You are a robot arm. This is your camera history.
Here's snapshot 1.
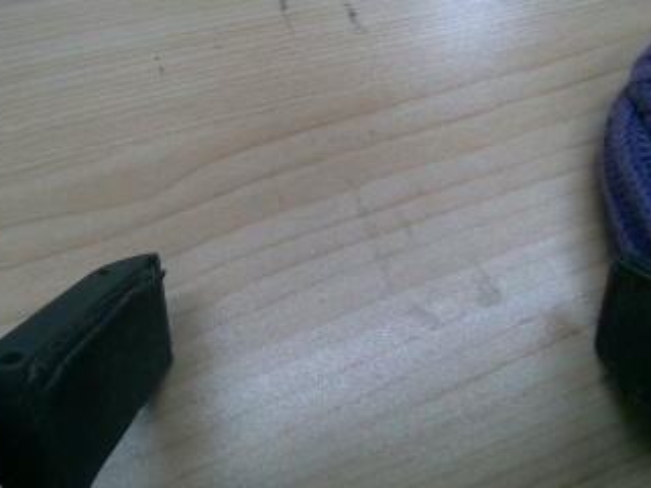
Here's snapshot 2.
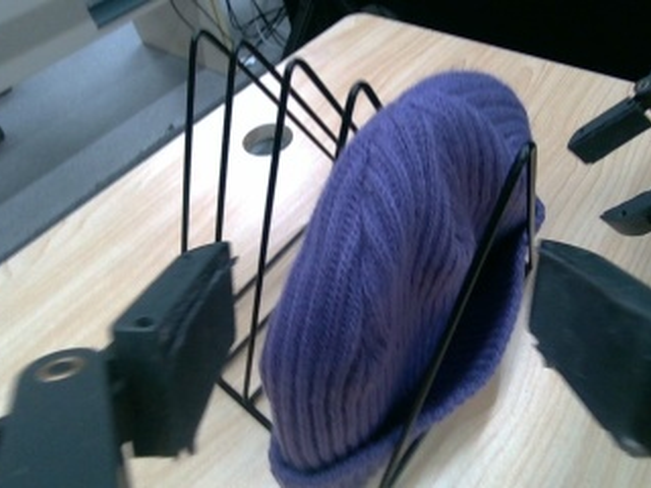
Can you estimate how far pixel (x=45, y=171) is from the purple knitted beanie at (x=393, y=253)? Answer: 1.528 m.
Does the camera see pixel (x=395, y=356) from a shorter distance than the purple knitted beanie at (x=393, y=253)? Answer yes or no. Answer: No.
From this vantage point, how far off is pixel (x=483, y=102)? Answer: 0.160 m.
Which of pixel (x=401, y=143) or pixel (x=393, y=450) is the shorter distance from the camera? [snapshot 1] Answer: Pixel (x=393, y=450).
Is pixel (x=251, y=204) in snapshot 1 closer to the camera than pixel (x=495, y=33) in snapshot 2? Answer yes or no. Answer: Yes.
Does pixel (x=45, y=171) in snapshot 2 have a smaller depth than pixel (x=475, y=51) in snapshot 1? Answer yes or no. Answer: No.
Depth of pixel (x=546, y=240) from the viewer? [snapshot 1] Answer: 0.105 m.
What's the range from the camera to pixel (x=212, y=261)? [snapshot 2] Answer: 0.089 m.
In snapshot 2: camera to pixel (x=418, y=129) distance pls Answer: 0.132 m.
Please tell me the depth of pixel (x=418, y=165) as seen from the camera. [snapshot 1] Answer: 0.116 m.
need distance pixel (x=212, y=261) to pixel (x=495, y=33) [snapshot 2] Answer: 1.390 m.
